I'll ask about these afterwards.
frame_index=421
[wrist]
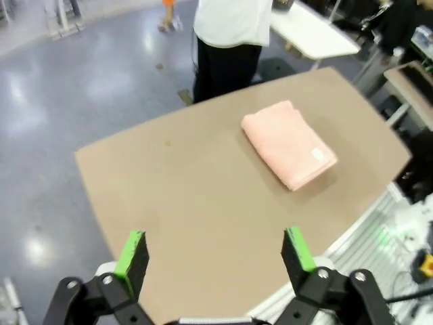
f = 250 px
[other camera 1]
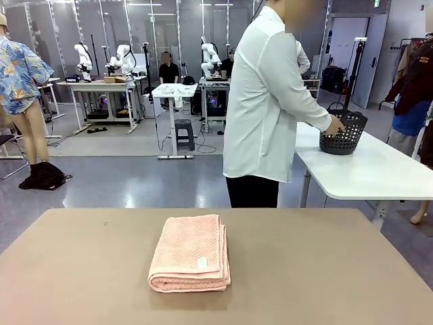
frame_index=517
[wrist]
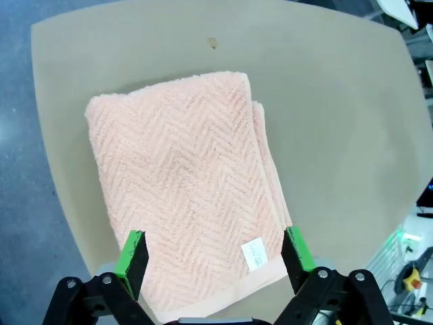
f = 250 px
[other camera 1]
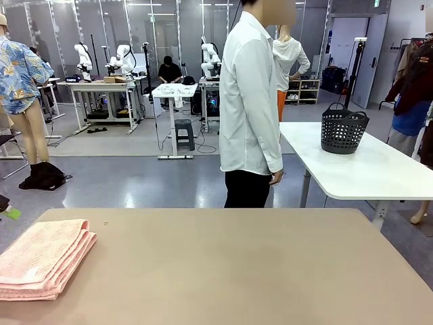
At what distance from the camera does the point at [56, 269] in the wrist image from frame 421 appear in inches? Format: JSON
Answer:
{"answer_in": 44.9}
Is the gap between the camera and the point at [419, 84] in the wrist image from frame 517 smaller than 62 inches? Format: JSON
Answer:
{"answer": true}
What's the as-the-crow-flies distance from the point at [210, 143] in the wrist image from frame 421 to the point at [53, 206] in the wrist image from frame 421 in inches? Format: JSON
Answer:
{"answer_in": 48.8}
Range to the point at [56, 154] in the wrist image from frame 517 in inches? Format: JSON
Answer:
{"answer_in": 9.6}
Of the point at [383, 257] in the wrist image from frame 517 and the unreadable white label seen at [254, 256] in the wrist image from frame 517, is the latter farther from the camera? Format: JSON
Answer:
{"answer": false}
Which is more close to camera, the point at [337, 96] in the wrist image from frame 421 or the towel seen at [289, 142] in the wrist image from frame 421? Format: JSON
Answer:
{"answer": "towel seen at [289, 142] in the wrist image from frame 421"}
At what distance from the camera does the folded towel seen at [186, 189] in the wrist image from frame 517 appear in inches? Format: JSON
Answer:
{"answer_in": 10.1}
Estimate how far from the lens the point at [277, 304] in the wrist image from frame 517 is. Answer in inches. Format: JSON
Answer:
{"answer_in": 13.8}
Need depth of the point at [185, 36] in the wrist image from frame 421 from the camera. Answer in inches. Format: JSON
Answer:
{"answer_in": 96.5}
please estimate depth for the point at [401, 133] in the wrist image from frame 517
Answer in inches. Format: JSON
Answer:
{"answer_in": 22.0}
